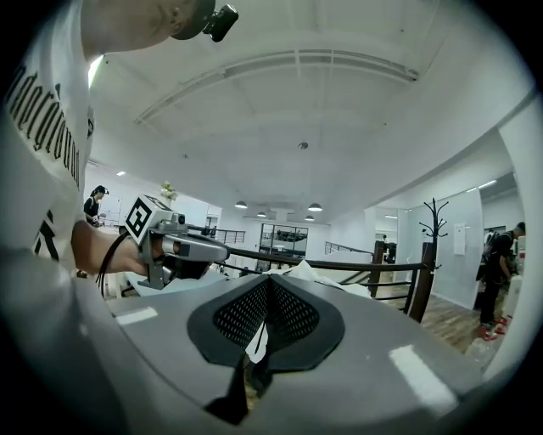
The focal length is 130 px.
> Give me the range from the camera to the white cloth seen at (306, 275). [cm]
It's 34.3 cm away.
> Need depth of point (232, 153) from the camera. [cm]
About 360.6 cm from the camera.
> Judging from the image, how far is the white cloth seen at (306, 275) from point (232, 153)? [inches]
roughly 158.9 in
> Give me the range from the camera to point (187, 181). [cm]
480.2 cm, roughly.
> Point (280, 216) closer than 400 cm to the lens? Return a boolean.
false
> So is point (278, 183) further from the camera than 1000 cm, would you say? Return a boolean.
false
